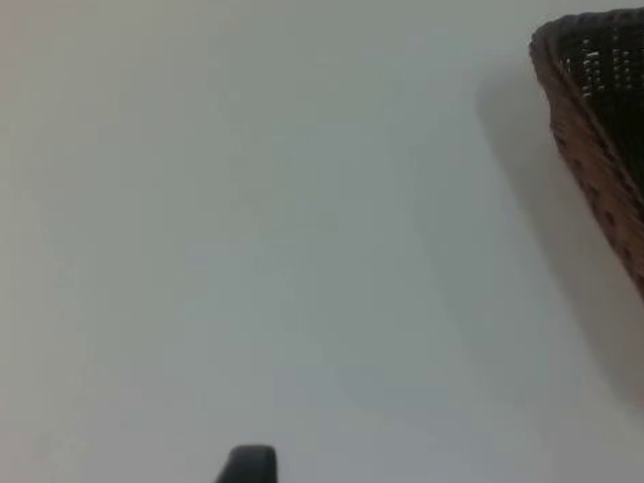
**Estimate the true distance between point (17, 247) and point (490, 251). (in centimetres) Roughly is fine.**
29 cm

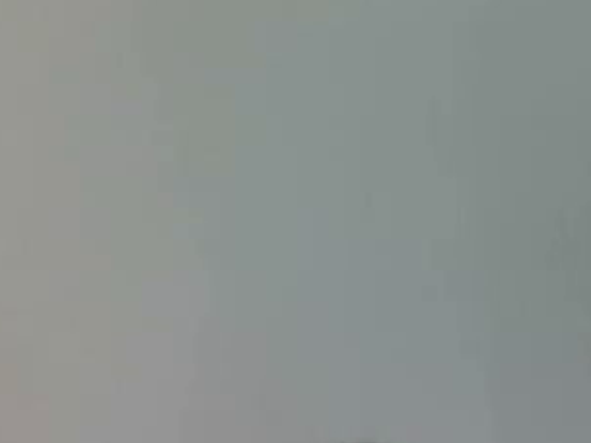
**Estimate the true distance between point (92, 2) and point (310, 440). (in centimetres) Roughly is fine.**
25 cm

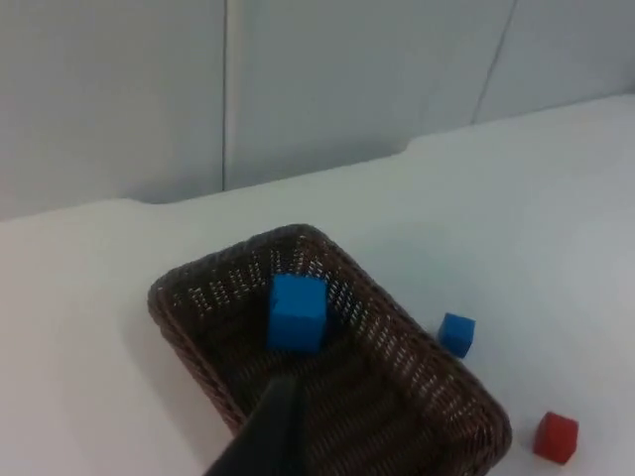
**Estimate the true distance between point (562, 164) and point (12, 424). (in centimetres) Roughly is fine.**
76 cm

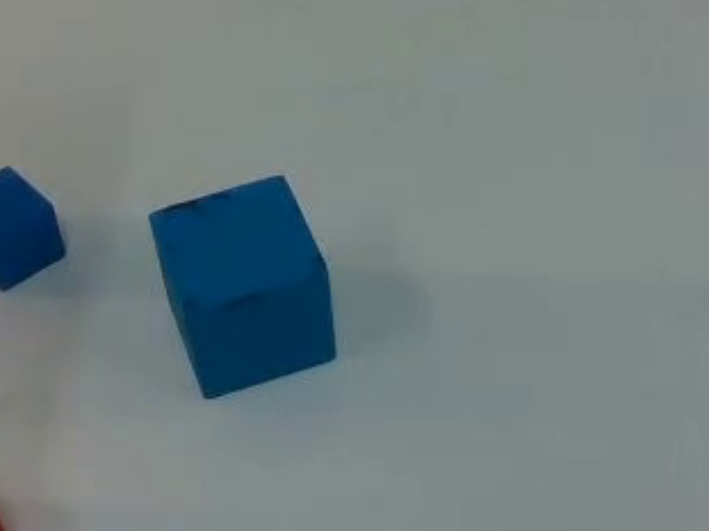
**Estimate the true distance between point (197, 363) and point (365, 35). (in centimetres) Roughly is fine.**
21 cm

